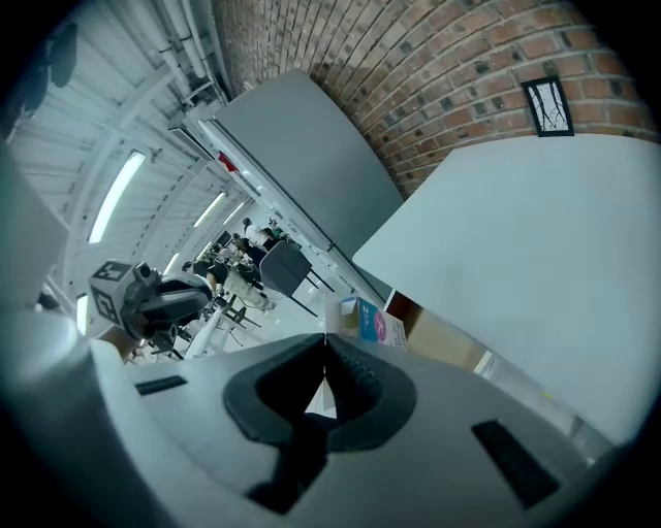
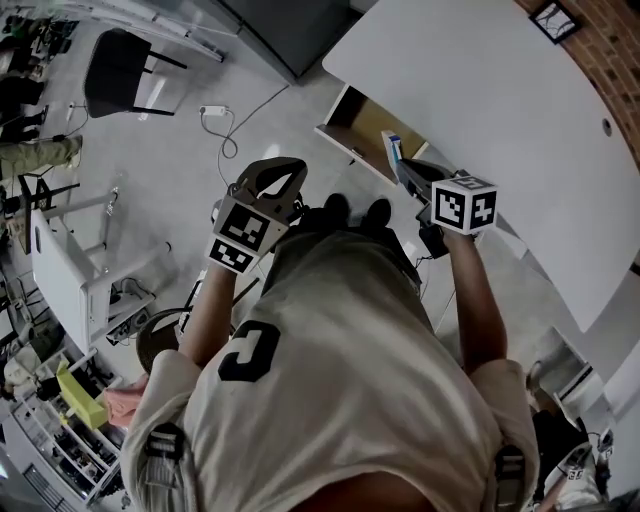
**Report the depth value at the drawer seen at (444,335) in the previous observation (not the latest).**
Somewhere near 336 millimetres.

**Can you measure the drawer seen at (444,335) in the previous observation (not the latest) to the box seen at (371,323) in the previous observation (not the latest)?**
I'd say 366 millimetres.

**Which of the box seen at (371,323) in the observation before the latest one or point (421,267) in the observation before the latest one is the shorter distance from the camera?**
It's the box seen at (371,323) in the observation before the latest one.

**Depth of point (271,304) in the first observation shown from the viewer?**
2505 millimetres, roughly.

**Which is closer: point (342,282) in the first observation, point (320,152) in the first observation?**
Going with point (320,152) in the first observation.

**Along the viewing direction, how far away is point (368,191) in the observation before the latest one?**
I'd say 752 millimetres.

